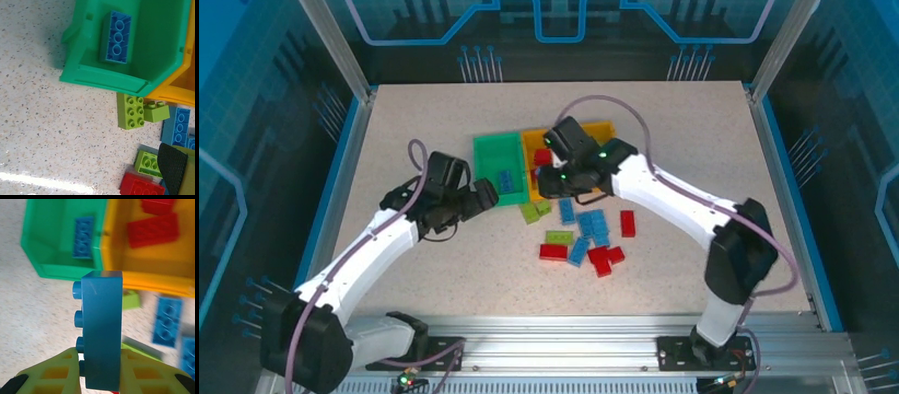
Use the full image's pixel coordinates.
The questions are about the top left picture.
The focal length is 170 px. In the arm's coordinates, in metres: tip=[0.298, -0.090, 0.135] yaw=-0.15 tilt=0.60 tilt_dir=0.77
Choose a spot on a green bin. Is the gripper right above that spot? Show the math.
Green bin: pixel (153, 40)
Going straight down, the gripper lands at: (41, 118)
Error right in the picture ≈ 0.139 m
Error up in the picture ≈ 0.100 m
Picture right, in the arm's axes = (cos(yaw), sin(yaw)) = (cos(-0.15), sin(-0.15)) = (0.989, -0.149)
Picture up, in the arm's axes = (-sin(yaw), cos(yaw)) = (0.149, 0.989)
Move = error right * picture right + error up * picture up = 0.139 * (0.989, -0.149) + 0.100 * (0.149, 0.989) = (0.152, 0.078) m
Goal = tip + move = (0.298, -0.090) + (0.152, 0.078) = (0.450, -0.012) m
Length of the move = sqrt(0.152^2 + 0.078^2) = 0.171 m
Lined up (within 0.02 m)? 0.171 >= 0.02, so no
